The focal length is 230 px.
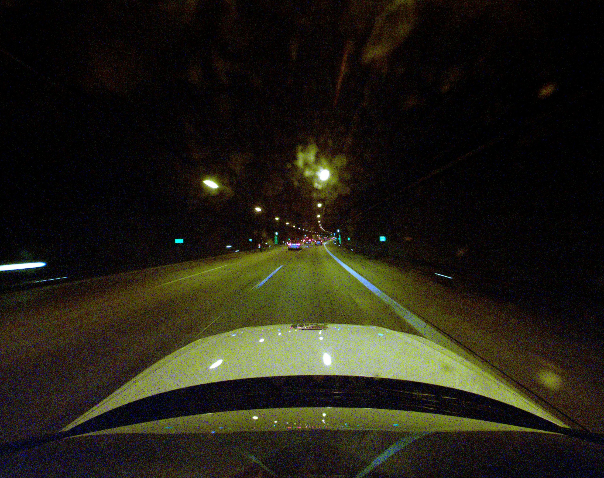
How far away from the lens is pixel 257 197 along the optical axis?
1863cm

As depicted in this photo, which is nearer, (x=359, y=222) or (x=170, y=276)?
(x=170, y=276)

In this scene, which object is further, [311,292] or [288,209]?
[288,209]

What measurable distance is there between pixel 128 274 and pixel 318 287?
8994 millimetres

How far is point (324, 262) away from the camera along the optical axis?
47.0 ft

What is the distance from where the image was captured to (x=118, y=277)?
372 inches

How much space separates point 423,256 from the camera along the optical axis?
11335mm

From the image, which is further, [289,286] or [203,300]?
[289,286]

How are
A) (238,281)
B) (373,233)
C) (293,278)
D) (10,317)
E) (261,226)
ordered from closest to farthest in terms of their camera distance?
(10,317) → (238,281) → (293,278) → (373,233) → (261,226)

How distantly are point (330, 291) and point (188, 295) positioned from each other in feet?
13.0

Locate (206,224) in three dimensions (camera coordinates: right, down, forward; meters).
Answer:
(-10.01, -1.26, 22.60)

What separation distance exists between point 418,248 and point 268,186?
976 centimetres

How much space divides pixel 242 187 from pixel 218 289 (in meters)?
9.45

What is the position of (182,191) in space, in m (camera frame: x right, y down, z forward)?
(-8.26, -3.04, 15.12)

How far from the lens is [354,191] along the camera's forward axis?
59.2ft

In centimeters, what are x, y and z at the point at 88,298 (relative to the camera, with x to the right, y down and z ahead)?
(-583, 159, 604)

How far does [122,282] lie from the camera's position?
8365 mm

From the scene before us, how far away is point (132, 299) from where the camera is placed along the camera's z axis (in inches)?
229

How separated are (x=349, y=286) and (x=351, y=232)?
27170 millimetres

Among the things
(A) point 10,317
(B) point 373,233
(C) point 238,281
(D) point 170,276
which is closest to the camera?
(A) point 10,317

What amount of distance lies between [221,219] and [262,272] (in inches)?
699

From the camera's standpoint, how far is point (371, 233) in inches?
837

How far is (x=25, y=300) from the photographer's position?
5940 mm
